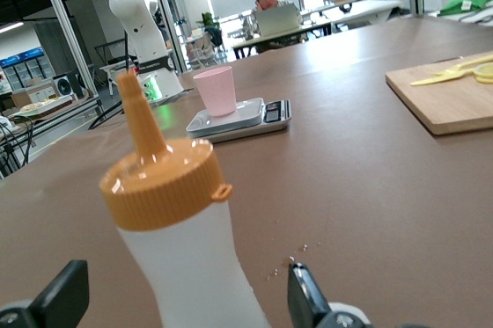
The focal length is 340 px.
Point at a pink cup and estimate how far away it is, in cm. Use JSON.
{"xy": [214, 83], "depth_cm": 63.2}
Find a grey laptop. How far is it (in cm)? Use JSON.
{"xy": [276, 20], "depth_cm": 269.0}
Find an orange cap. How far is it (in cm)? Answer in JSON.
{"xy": [165, 183], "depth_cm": 12.9}
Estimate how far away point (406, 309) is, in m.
0.23
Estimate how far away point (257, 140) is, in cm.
60.2
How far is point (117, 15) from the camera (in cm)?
108.2
